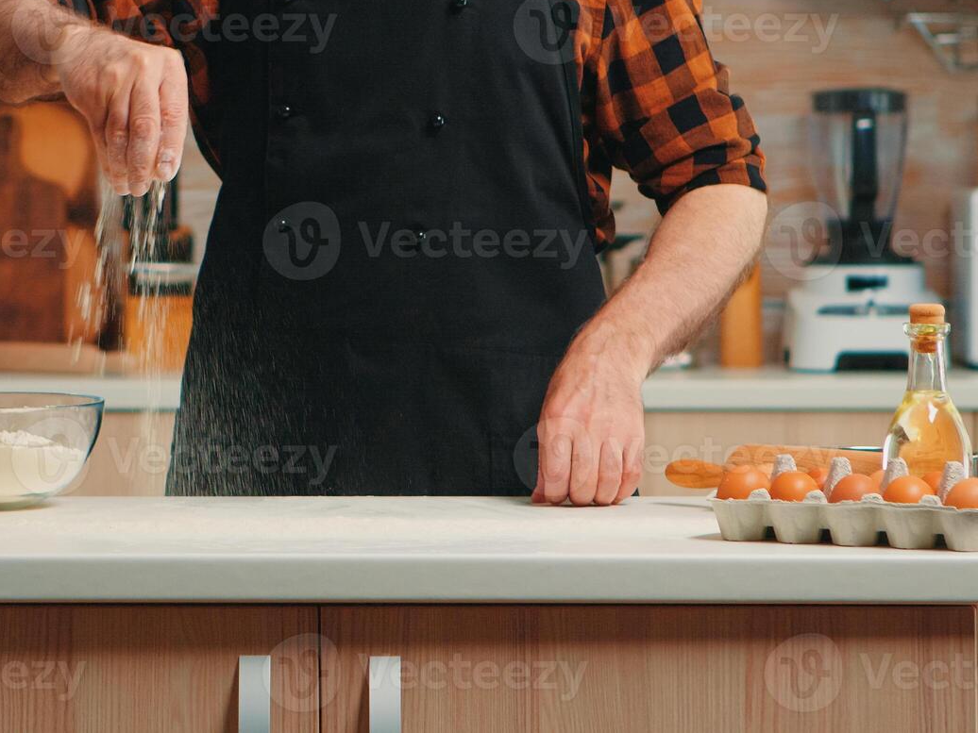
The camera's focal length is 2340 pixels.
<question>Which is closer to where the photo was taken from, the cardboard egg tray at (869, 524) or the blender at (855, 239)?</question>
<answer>The nearer one is the cardboard egg tray.</answer>
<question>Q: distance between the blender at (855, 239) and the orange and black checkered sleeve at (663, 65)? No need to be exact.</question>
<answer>Approximately 1.6 m.</answer>
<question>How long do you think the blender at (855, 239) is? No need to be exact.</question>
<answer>Around 0.5 m, longest side.</answer>
